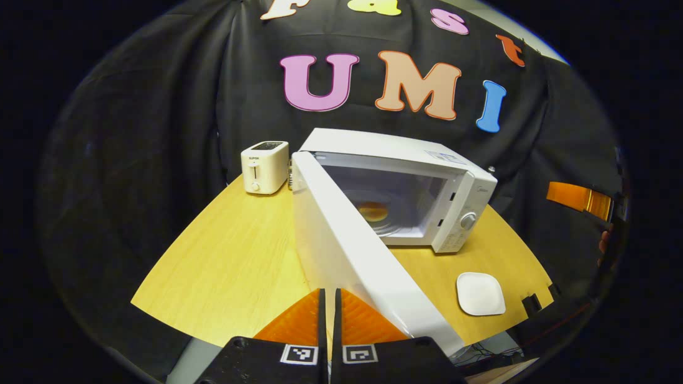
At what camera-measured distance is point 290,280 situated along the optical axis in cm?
34.5

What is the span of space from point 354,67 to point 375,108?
0.210 m

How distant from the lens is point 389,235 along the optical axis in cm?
44.3

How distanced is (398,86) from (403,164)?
51.7 cm

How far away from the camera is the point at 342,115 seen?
2.469 ft

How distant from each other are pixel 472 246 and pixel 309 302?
0.560 m

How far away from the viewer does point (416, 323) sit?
3.42 inches

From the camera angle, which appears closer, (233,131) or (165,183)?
(165,183)

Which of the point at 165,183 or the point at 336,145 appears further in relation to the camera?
the point at 165,183

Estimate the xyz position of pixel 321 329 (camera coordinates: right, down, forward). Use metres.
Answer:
(-0.010, 0.082, 0.081)

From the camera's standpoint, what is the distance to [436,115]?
685 mm

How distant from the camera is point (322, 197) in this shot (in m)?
0.214

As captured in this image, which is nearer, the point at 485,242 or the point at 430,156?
the point at 430,156

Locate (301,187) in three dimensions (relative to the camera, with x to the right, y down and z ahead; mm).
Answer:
(-58, -7, 280)

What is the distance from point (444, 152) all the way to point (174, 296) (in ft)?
2.310

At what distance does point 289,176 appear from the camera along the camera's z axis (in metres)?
0.758

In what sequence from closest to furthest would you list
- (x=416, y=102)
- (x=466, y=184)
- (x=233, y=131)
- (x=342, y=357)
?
(x=342, y=357), (x=466, y=184), (x=416, y=102), (x=233, y=131)

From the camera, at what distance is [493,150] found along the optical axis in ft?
2.247

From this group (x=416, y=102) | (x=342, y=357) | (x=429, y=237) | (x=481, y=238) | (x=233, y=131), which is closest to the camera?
(x=342, y=357)

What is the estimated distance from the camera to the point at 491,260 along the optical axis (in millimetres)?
421

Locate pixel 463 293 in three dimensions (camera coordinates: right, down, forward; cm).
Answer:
(27.2, 24.2, 31.8)

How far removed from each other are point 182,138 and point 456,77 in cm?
113.1

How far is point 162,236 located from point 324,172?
26.15 inches
